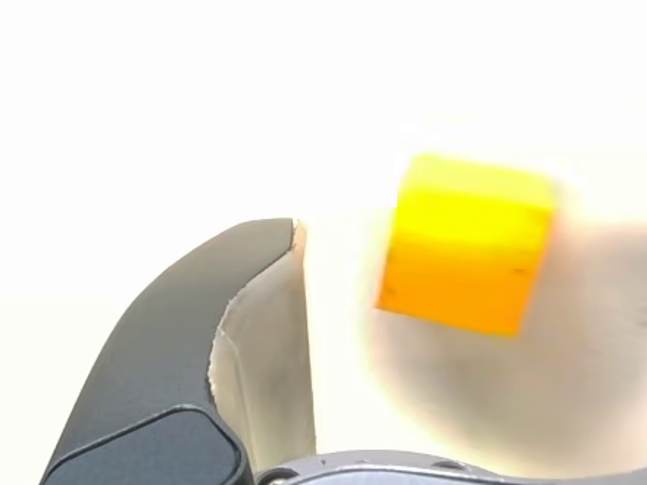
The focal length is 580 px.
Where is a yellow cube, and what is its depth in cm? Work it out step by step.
Pixel: (468, 241)
Edge pixels: (393, 227), (542, 261)
Apparent size = √((542 − 393)² + (261 − 227)²) = 153 px
Physical size ≈ 3.8 cm
Depth = focal length × physical size ÷ apparent size = 580 × 3.8 ÷ 153 = 14.4 cm
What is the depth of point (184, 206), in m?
0.212
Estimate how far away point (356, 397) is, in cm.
22.3
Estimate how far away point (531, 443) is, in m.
0.208
